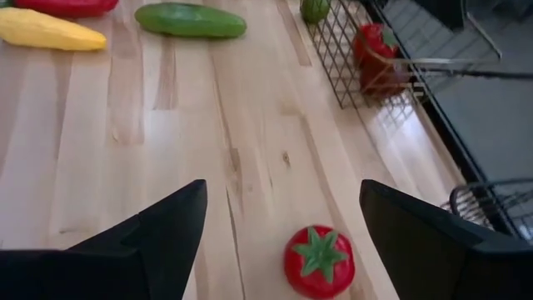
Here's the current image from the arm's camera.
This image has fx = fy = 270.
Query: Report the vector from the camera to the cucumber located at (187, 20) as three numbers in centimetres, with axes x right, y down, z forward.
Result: (-11.4, -18.7, 39.7)
